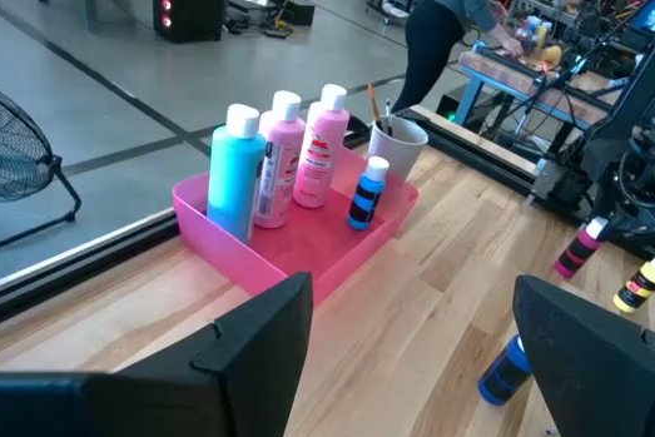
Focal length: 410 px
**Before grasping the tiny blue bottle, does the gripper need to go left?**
yes

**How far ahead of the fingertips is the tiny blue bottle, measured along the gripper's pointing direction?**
40.3 cm

